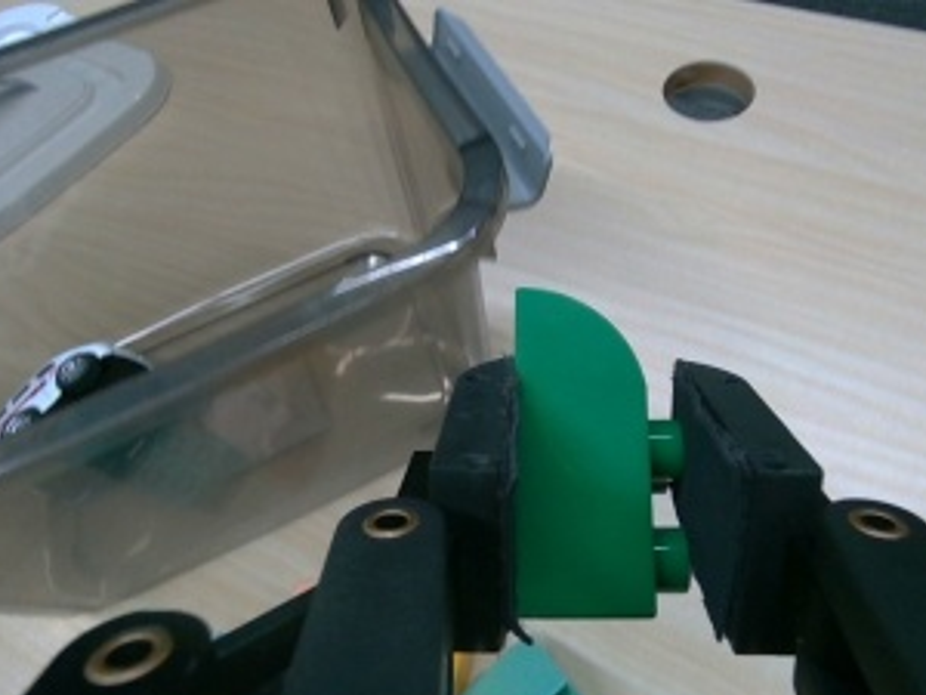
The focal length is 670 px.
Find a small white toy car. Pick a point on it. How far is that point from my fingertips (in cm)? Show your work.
Where the fingertips would meet: at (592, 409), depth: about 11.2 cm
Small white toy car: at (97, 362), depth: about 26.3 cm
Forward = object depth - fingertip depth = 26.3 - 11.2 = 15.1 cm
Right of the fingertips: about -18.3 cm
Down from the fingertips: about -0.9 cm
Straight-line distance = sqrt(forward^2 + right^2 + down^2) = sqrt(15.1^2 + (-18.3)^2 + (-0.9)^2) = 23.7 cm
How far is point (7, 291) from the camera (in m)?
0.300
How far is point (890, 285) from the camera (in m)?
0.297
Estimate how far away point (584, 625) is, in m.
0.241
